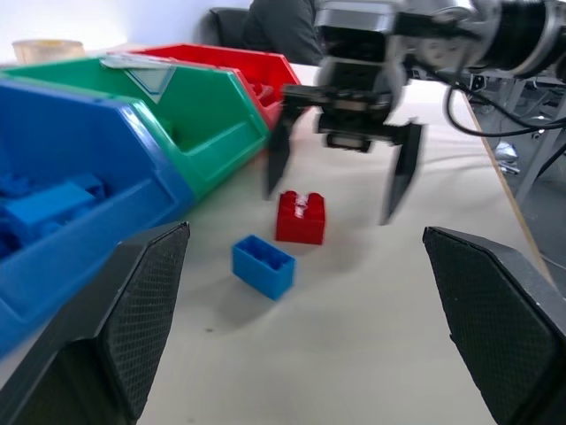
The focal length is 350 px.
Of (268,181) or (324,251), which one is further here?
(268,181)

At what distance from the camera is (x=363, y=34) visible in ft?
0.666

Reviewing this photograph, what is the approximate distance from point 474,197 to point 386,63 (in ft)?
0.439

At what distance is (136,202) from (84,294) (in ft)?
0.388

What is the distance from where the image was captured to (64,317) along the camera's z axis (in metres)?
0.058

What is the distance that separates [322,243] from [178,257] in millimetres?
140

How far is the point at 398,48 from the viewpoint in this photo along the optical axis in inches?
8.92

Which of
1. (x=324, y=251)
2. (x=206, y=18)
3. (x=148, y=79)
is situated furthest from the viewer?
(x=206, y=18)

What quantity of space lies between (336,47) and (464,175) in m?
0.178

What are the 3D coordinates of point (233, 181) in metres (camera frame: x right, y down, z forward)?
(-0.039, -0.025, 0.275)

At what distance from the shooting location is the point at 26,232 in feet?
0.482

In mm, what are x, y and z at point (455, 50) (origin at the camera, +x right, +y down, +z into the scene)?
(124, -118, 247)

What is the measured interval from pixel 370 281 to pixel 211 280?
0.088m

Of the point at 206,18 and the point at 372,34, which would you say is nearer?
the point at 372,34

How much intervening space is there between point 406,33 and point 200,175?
0.156 metres

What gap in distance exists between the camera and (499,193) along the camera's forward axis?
0.295 metres

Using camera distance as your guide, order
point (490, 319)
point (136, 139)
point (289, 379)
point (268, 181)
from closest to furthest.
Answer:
point (490, 319) → point (289, 379) → point (136, 139) → point (268, 181)

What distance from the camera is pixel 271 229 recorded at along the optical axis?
0.231 m

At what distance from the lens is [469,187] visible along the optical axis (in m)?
0.299

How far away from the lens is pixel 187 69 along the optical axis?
28.8cm

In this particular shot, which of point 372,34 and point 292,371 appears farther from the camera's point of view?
point 372,34

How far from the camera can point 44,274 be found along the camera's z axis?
130 mm

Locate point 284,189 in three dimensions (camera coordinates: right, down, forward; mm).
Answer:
(1, -19, 269)
